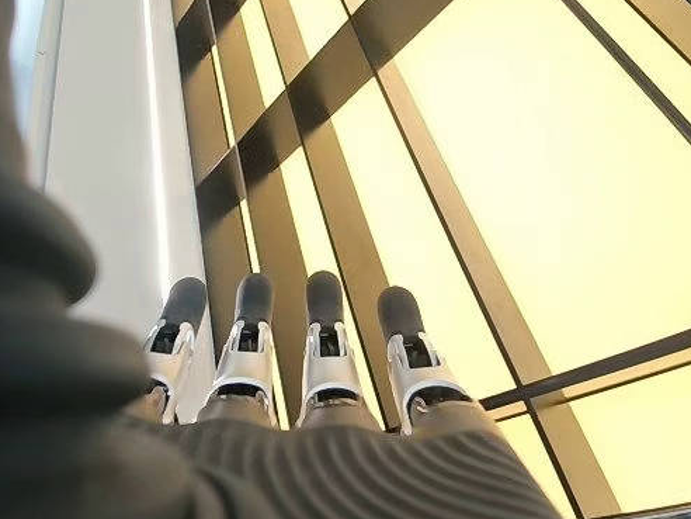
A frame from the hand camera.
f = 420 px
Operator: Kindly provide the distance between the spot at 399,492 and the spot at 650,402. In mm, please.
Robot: Close to 429 mm.
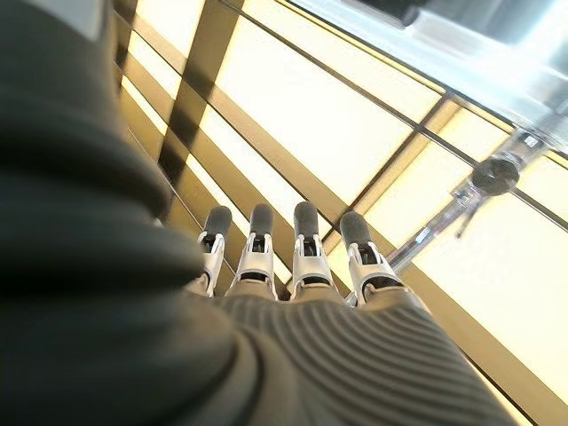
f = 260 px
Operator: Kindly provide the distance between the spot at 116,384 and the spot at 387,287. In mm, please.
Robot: Close to 77 mm.
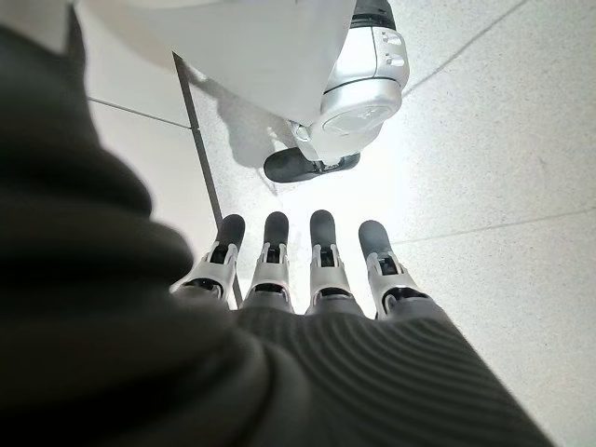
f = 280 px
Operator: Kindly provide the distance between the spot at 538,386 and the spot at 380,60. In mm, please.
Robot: Close to 745 mm.
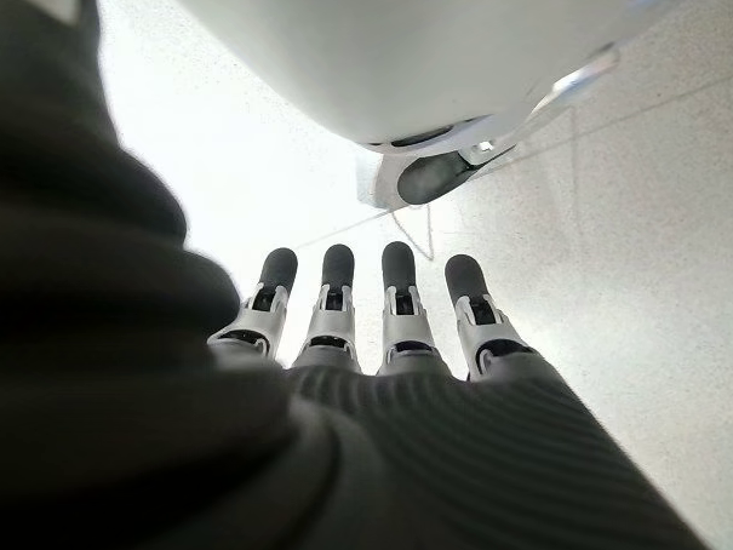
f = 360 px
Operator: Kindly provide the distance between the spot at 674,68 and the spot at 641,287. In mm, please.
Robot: Close to 275 mm.
